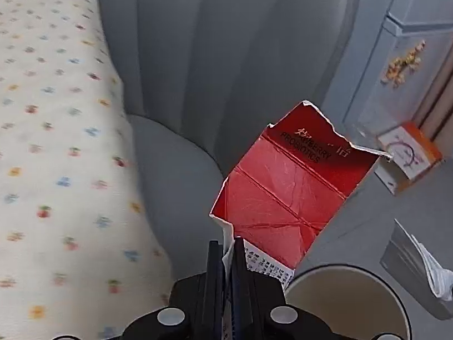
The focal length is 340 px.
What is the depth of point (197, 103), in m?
0.558
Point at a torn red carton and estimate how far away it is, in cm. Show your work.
Pixel: (301, 170)
Endpoints: (244, 155), (329, 220)
Size in the image = √((329 - 244)² + (220 - 155)²) = 107 px
Physical size ≈ 4.5 cm
Distance from the camera = focal length × physical size / size in the image = 340 × 4.5 / 107 = 14.3 cm
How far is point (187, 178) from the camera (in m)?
0.552
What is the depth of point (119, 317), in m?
0.134
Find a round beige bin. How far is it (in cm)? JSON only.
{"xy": [350, 298], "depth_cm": 53.8}
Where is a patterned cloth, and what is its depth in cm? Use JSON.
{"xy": [17, 205], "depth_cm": 16.2}
